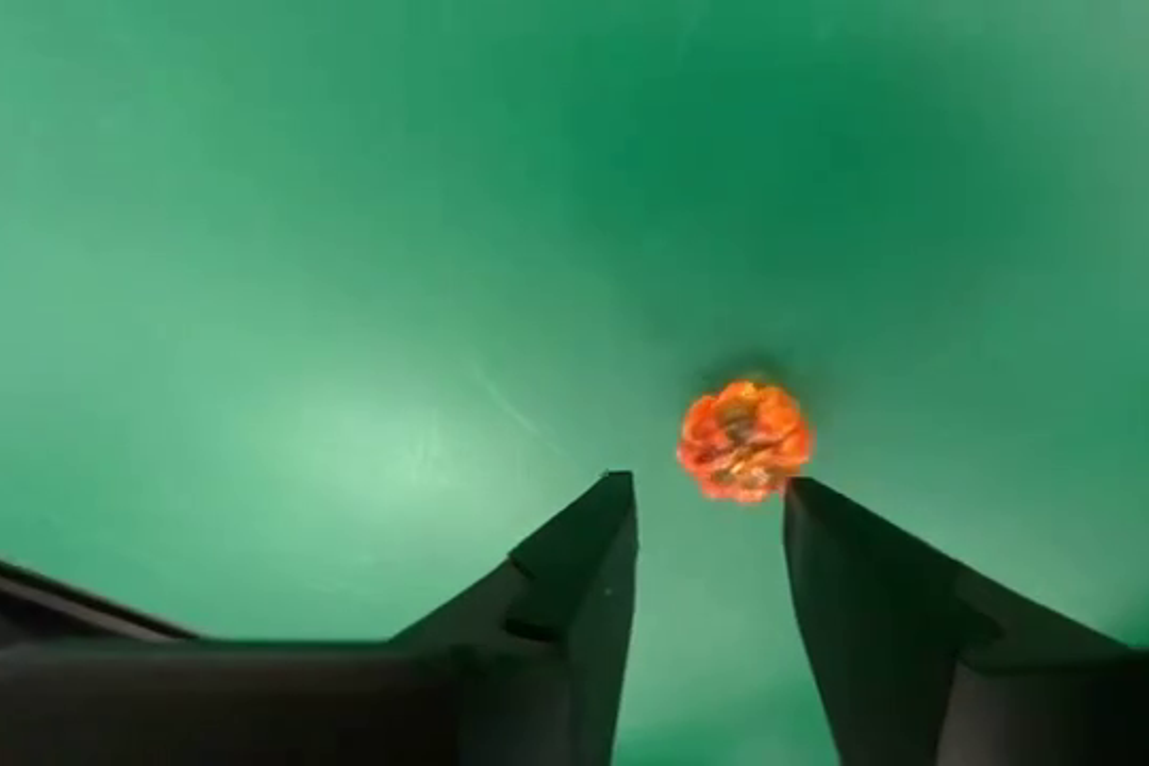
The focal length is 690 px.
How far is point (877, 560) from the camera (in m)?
0.07
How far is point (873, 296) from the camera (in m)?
0.10
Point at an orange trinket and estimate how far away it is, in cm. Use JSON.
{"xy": [743, 439], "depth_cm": 10.7}
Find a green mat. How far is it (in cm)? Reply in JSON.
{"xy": [281, 254], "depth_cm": 11.2}
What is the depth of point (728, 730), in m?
0.16
